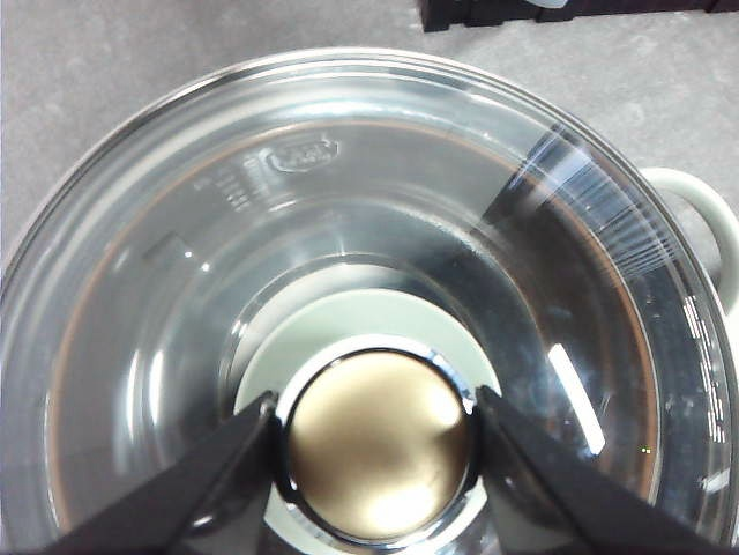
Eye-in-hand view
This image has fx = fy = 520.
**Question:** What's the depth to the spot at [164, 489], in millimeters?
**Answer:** 84 millimeters

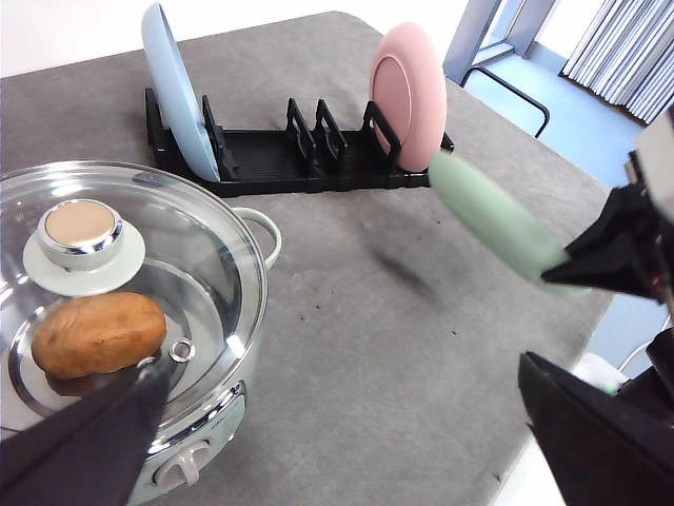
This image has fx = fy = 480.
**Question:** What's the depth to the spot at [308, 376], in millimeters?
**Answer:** 483 millimeters

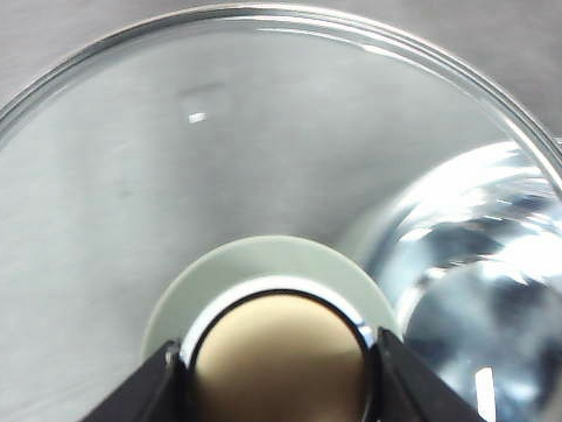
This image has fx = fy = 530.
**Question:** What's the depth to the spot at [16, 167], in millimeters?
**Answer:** 414 millimeters

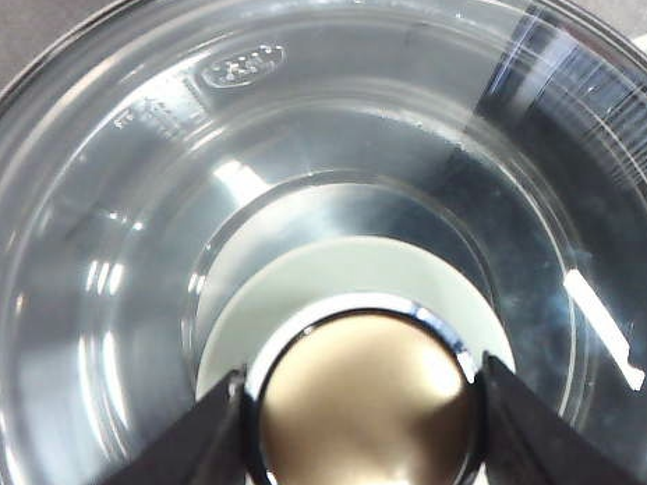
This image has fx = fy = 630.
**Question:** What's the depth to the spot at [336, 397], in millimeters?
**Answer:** 117 millimeters

